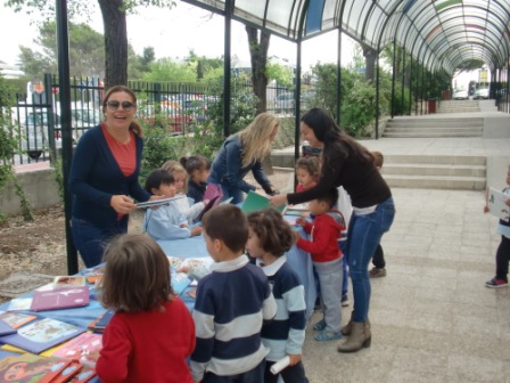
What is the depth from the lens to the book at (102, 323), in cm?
222.1
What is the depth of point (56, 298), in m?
2.494
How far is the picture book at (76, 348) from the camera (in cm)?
203.1
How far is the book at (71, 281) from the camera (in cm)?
273.2
